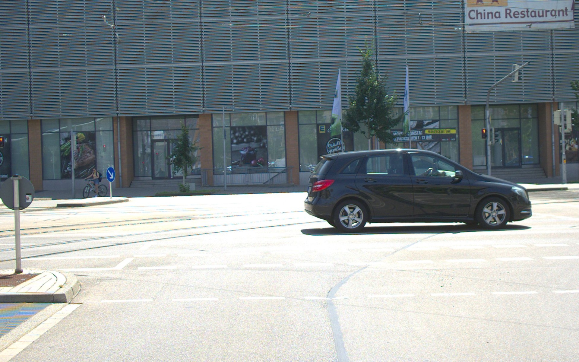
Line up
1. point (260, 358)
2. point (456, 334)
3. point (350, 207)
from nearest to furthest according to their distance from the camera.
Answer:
point (260, 358), point (456, 334), point (350, 207)

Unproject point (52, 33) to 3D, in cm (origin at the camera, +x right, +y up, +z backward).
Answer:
(-1462, 887, -6421)

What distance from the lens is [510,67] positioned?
6297 centimetres

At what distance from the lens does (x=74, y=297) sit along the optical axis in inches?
422

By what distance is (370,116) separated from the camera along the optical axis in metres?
55.0

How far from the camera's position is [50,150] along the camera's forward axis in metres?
64.8

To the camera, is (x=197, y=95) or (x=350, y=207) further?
(x=197, y=95)

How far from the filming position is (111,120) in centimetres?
6477

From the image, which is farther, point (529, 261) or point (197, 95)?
point (197, 95)

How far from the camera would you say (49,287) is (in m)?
11.2

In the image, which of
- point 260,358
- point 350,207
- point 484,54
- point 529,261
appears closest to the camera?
point 260,358

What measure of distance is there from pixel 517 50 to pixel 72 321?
56.6 m

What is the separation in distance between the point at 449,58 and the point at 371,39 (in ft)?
16.1

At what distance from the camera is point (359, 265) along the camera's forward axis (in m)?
14.1

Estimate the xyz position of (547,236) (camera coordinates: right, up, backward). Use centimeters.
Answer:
(455, -102, -1807)

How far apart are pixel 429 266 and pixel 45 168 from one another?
176ft

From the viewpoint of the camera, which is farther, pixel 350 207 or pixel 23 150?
pixel 23 150

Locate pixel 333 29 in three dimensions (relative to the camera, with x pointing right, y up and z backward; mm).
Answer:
(2834, 9015, -63415)

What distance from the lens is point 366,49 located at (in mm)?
63366

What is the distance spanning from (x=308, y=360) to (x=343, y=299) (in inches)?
133

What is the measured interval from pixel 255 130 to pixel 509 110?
1625 cm

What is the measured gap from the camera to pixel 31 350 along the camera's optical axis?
8.25 metres

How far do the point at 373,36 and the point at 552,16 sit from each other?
10912 millimetres
